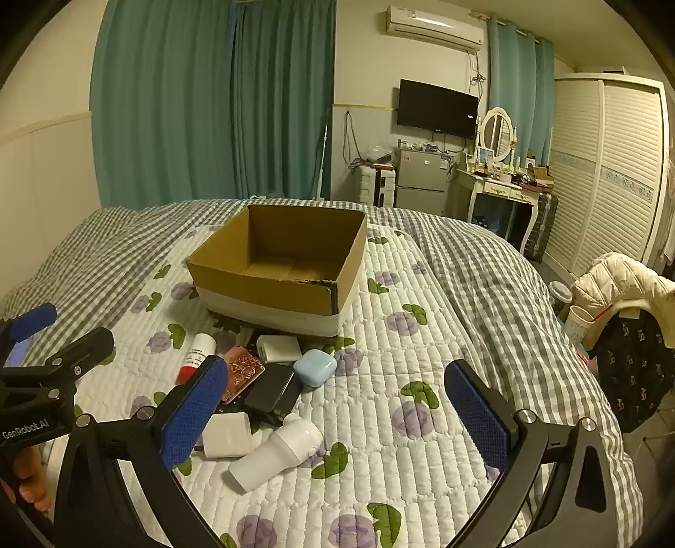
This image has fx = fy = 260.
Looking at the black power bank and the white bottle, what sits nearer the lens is the white bottle.
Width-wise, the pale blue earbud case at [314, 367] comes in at 4.8 cm.
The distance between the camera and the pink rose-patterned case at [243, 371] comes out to 28.6 cm.
